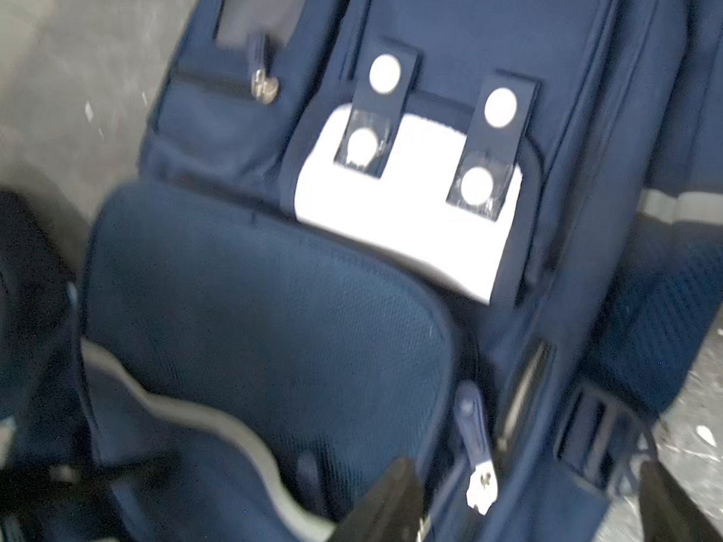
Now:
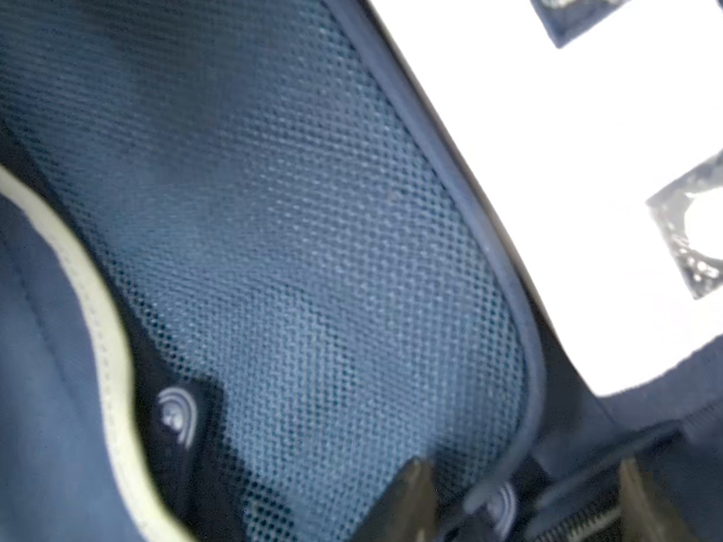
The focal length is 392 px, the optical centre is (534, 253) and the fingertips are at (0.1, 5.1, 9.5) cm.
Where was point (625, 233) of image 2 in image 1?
[449, 220]
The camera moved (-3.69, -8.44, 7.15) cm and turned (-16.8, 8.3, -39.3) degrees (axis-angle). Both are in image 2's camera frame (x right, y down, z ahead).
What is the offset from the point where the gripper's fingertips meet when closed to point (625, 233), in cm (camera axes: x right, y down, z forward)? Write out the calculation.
In image 1: (449, 220)
Lens distortion: small
With the camera's turn undone = (449, 220) rotated by (16.8, -8.3, 39.3) degrees = (468, 28)
Shift in y = 28 - 233 = -205 px
Pixels from centre = 28 - 253 = -225 px
Depth = (focal length * move down - pixels from centre * move ahead) / shift = (392 * (-8.44) - (-225) * 7.15) / (-205) = (-3308.48 - (-1608.75)) / (-205) = -1699.73 / (-205) = 8.3 cm
Right of the camera = (x - centre x) * depth / focal length = (625 - 534) * 8.3 / 392 = 1.9 cm
Down from the camera = (y - centre y) * depth / focal length = (233 - 253) * 8.3 / 392 = -0.4 cm
From the fingertips = (right, down, depth) - fingertips = (1.9, -0.4, 8.3) - (0.1, 5.1, 9.5) = (1.8, -5.5, -1.2) cm
Would the fingertips close on that exact spot? no
